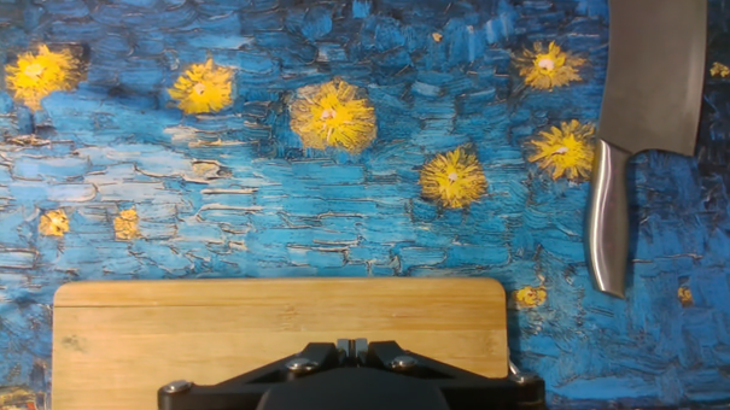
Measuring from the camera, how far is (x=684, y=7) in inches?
17.48

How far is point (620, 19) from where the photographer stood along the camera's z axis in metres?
0.44

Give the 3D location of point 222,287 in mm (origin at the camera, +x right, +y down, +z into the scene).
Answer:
(-106, 62, 409)

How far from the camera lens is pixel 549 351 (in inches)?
16.90

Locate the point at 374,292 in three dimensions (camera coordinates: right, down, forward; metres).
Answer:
(0.007, 0.066, 0.413)

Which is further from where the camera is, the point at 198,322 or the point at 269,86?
the point at 269,86

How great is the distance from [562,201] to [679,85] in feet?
0.44

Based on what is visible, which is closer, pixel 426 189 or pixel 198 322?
pixel 198 322

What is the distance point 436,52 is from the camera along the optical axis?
1.439 feet

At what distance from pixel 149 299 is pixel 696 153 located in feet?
1.46

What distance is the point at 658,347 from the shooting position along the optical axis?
432mm

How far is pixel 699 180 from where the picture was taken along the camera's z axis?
0.44 meters

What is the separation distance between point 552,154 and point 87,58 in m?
0.38

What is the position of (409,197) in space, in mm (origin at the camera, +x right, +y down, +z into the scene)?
(35, -6, 431)

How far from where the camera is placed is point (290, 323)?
408 millimetres

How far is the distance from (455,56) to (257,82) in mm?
160

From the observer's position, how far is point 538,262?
0.43 metres

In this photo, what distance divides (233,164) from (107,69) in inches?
4.85

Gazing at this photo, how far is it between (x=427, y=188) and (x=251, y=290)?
157 millimetres

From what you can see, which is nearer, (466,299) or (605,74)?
(466,299)

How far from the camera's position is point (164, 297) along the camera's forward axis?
0.41m
